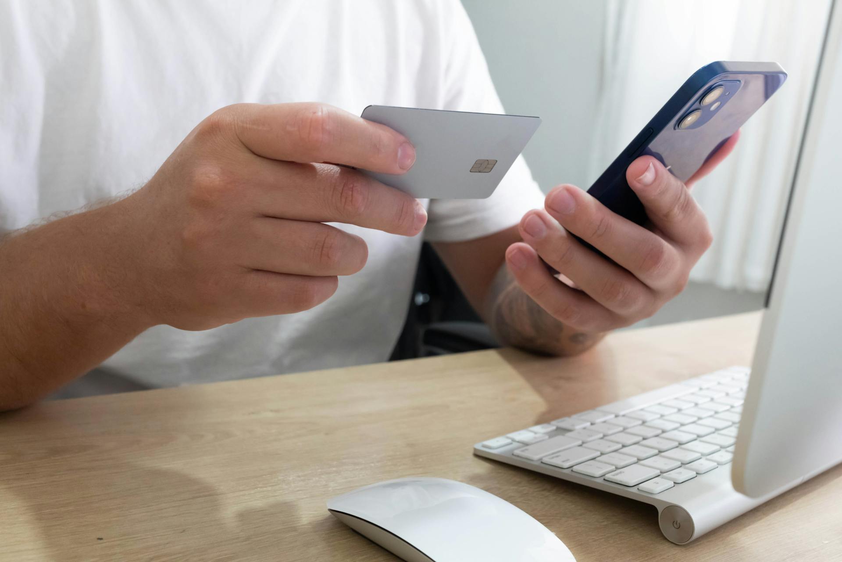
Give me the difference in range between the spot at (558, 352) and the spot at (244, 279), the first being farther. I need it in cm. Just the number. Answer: 22.1
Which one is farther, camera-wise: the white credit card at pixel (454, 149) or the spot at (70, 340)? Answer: spot at (70, 340)
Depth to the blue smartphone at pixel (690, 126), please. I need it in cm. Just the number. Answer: 47.1
